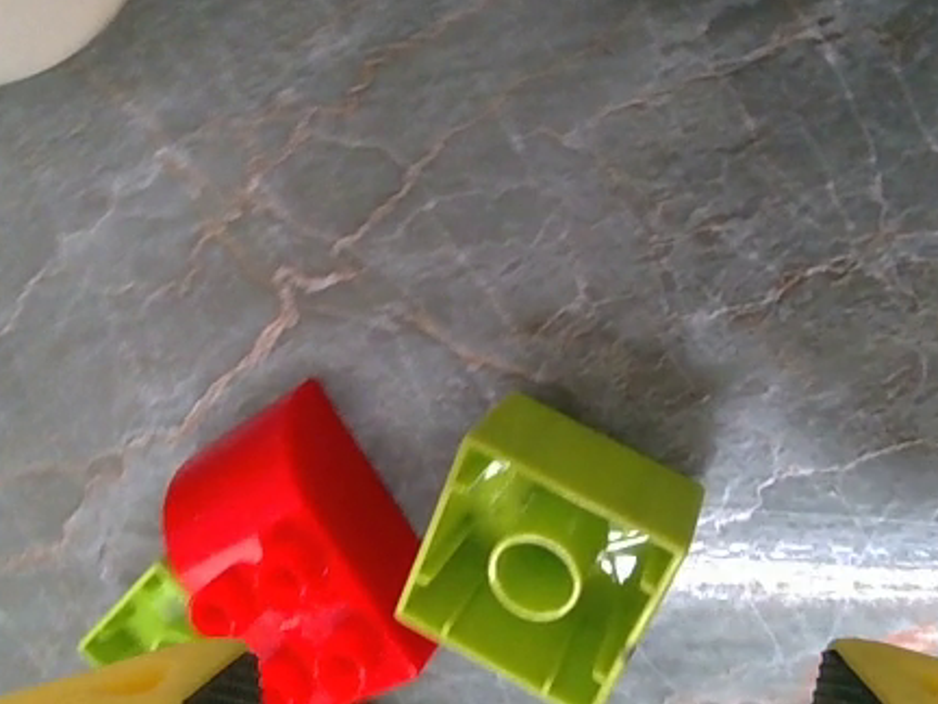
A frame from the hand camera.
A grasp on the upturned lime square brick located at (550, 555) requires a jaw opening of about 3.2cm.
In this image, the depth of the upturned lime square brick located at (550, 555) is roughly 11.7cm.
Measured from the camera, the red brick located at (292, 544) is 12.8cm away.
